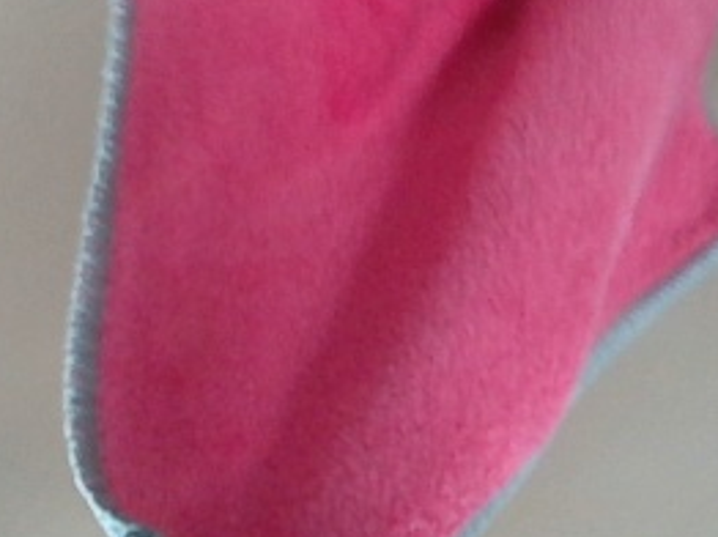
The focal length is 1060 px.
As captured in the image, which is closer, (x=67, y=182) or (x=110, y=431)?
(x=110, y=431)

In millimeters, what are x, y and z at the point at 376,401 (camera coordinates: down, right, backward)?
(22, 2, -181)

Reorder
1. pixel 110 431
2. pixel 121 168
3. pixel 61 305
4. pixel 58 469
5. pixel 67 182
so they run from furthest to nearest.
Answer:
pixel 58 469
pixel 61 305
pixel 67 182
pixel 121 168
pixel 110 431

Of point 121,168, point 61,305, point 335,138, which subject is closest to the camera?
point 121,168

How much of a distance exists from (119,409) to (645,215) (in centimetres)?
12.6

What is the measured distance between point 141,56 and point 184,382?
0.230ft

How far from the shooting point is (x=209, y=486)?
167 mm

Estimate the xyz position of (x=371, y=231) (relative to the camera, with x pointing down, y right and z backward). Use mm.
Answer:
(-7, 2, -206)

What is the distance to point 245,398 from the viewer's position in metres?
0.18

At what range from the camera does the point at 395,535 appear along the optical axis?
170 millimetres

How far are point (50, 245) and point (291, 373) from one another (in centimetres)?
33.2

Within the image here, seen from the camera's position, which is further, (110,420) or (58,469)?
(58,469)

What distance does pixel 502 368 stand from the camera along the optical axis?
193 mm

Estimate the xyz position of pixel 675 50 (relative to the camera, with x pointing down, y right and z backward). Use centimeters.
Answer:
(-4.7, 6.7, -23.6)

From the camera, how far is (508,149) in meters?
0.21

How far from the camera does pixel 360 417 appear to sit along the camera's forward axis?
7.11 inches

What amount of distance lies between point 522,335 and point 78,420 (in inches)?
3.21

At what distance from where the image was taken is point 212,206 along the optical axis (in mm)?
196

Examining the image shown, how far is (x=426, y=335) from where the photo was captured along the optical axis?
0.624ft

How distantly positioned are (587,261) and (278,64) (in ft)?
0.24

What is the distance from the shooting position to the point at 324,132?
0.704 ft

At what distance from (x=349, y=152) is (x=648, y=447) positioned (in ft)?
1.10
